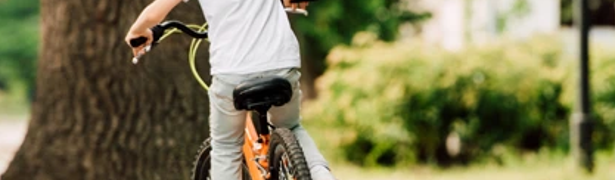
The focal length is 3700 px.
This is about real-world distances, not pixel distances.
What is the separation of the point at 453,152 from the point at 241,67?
733 inches

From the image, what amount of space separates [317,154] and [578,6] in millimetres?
14466

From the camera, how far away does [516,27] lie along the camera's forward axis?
38.9 metres

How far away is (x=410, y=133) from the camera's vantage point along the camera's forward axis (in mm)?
28193

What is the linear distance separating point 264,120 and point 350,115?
1746 centimetres

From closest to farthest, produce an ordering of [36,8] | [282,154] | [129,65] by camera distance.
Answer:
[282,154]
[129,65]
[36,8]

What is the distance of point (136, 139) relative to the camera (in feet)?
51.5

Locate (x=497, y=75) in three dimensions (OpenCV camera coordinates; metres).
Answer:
(1.47, -0.11, 28.57)

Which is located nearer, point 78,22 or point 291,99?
point 291,99

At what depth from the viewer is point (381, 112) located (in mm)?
28035

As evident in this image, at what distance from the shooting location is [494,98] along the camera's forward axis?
93.3ft

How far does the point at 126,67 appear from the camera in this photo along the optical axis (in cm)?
1557

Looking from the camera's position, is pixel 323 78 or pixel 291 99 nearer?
pixel 291 99

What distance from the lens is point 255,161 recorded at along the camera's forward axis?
10.9m

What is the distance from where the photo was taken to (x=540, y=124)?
2917cm

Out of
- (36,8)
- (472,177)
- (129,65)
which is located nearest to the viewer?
(129,65)

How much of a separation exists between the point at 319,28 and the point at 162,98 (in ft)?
72.4

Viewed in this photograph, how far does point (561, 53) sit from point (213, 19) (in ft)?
63.6

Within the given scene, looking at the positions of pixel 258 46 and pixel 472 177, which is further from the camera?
pixel 472 177

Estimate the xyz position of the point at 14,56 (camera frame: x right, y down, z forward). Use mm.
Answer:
(-5685, -643, 71598)

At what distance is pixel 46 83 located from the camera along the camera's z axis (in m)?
16.0

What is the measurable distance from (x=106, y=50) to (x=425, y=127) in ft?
42.6

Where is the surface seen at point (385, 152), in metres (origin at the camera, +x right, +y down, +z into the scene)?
(0.61, 0.49, 29.04)
